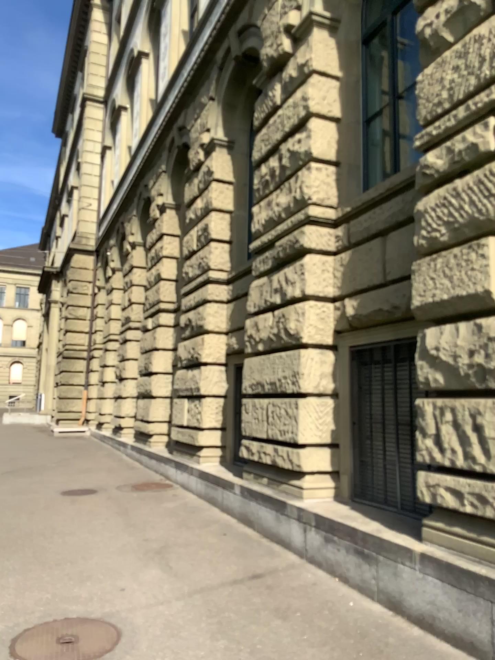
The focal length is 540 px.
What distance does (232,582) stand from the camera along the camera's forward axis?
166 inches

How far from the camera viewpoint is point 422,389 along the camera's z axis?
3904 mm

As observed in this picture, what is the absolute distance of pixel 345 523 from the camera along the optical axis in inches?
170

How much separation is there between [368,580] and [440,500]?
35.7 inches

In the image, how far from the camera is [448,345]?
12.0ft

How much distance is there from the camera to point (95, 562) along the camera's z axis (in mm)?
4559

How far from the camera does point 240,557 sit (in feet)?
15.5

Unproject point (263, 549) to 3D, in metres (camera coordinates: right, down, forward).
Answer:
(0.15, 2.05, 4.91)

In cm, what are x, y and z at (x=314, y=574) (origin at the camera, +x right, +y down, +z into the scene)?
(56, 206, 445)

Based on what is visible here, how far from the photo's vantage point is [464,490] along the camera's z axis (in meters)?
3.48

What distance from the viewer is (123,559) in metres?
4.62

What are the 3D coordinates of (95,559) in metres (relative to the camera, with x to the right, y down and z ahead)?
(-1.28, 2.01, 4.61)

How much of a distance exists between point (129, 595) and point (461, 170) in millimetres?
3879

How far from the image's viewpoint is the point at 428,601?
3465mm
